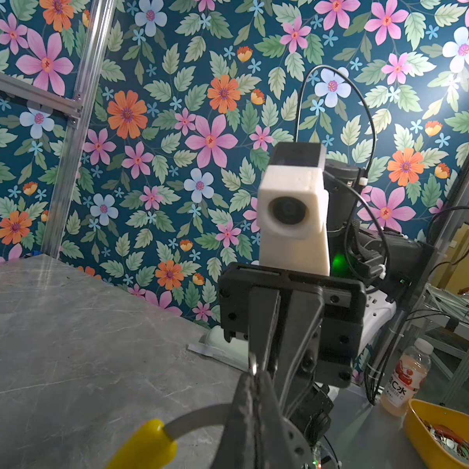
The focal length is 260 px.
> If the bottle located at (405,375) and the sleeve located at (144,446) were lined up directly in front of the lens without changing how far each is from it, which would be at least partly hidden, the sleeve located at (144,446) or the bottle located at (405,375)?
the bottle
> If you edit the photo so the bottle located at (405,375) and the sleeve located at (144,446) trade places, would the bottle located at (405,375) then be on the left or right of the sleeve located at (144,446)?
left
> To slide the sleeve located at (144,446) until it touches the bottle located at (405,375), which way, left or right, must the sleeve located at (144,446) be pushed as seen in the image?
right
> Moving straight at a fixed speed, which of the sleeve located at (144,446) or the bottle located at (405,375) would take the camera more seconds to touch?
the bottle
